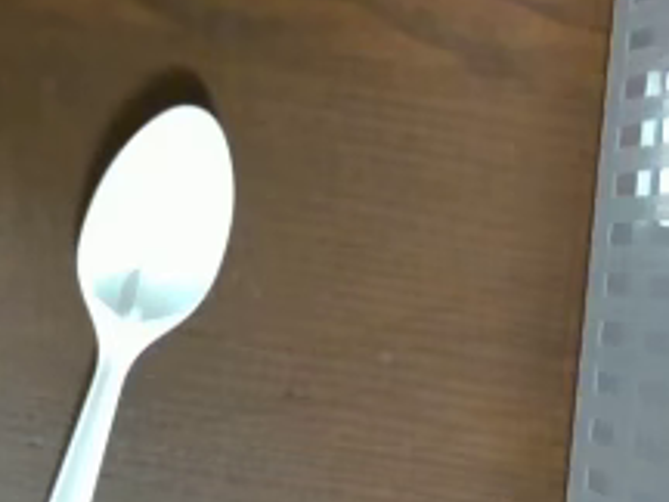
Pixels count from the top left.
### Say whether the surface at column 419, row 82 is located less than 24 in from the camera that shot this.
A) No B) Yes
B

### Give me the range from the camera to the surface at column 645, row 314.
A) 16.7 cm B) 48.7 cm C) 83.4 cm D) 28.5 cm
D

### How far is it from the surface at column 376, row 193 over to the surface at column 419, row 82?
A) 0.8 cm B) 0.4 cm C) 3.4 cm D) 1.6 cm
C

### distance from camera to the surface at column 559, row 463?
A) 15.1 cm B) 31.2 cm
B

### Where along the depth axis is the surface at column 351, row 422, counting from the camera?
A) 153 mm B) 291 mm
B

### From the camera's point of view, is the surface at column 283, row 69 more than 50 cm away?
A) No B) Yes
A

